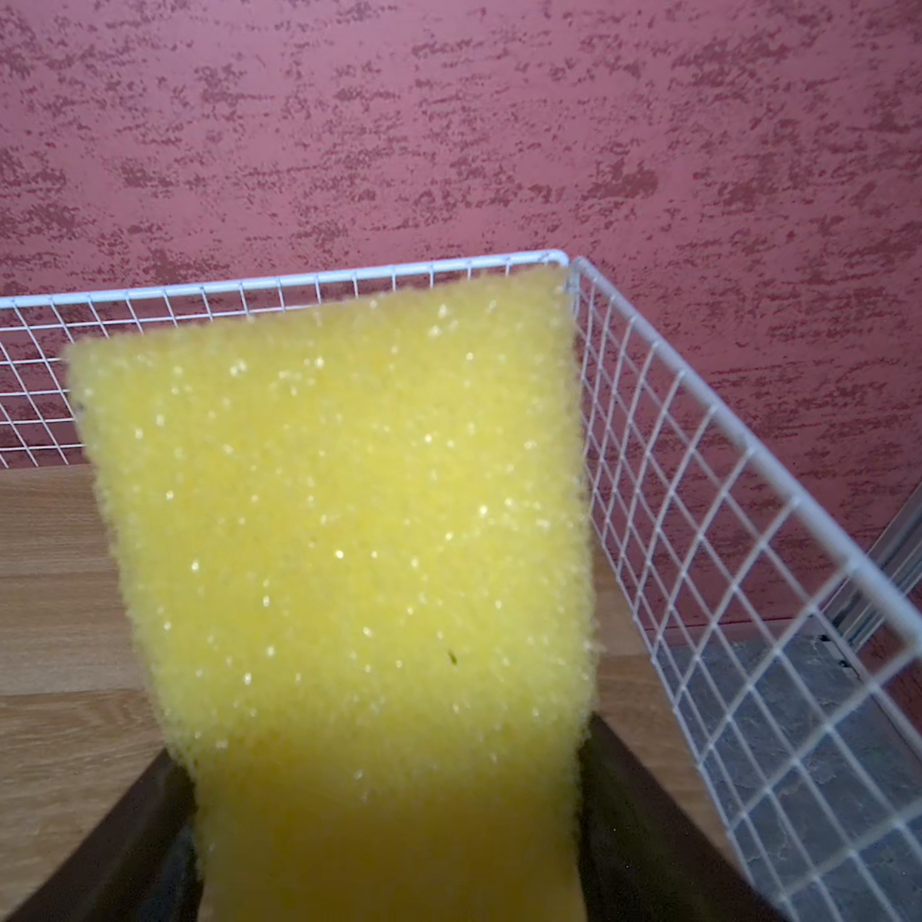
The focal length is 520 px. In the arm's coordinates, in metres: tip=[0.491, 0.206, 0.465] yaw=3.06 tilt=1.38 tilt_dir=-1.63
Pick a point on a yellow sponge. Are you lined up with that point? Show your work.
Yellow sponge: at (344, 520)
Where the gripper would land, going straight down: (380, 744)
Error right in the picture ≈ 0.001 m
Error up in the picture ≈ 0.002 m
Picture right, in the arm's axes = (cos(yaw), sin(yaw)) = (cos(3.06), sin(3.06)) = (-0.997, 0.082)
Picture up, in the arm's axes = (-sin(yaw), cos(yaw)) = (-0.082, -0.997)
Move = error right × picture right + error up × picture up = 0.001 × (-0.997, 0.082) + 0.002 × (-0.082, -0.997) = (-0.001, -0.002) m
Goal = tip + move = (0.491, 0.206) + (-0.001, -0.002) = (0.490, 0.204) m
Distance to move = √((-0.001)² + (-0.002)²) = 0.002 m
Lined up (within 0.02 m)? 0.002 < 0.02, so yes
